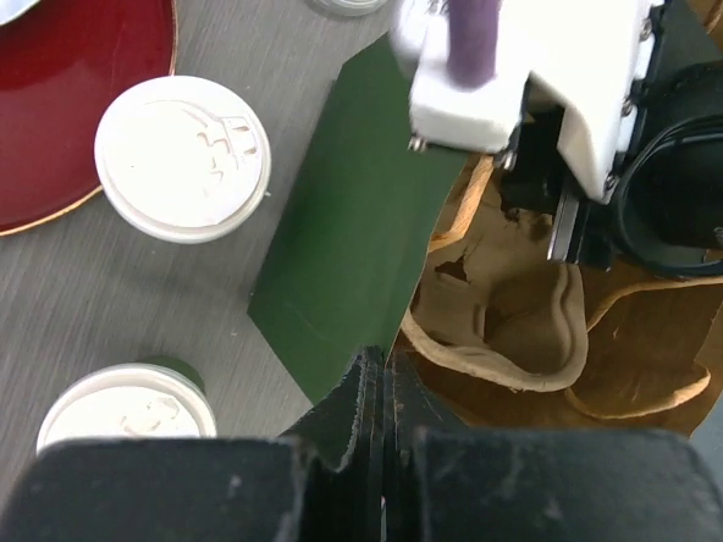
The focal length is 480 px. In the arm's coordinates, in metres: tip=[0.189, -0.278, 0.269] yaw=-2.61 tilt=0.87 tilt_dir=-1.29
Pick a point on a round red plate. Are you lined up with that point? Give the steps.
Round red plate: pixel (71, 54)
Spot straight below the gripper: (296, 305)
Error right in the image ≈ -0.154 m
Error up in the image ≈ 0.178 m
Image right, in the arm's axes = (cos(yaw), sin(yaw)) = (cos(-2.61), sin(-2.61)) = (-0.862, -0.507)
Image up, in the arm's axes = (-sin(yaw), cos(yaw)) = (0.507, -0.862)
Move = error right × image right + error up × image up = -0.154 × (-0.862, -0.507) + 0.178 × (0.507, -0.862) = (0.223, -0.075) m
New position = tip + move = (0.189, -0.278) + (0.223, -0.075) = (0.412, -0.353) m
Distance to move = √(0.223² + (-0.075)²) = 0.235 m
Lined up (within 0.02 m)? 0.235 ≥ 0.02, so no
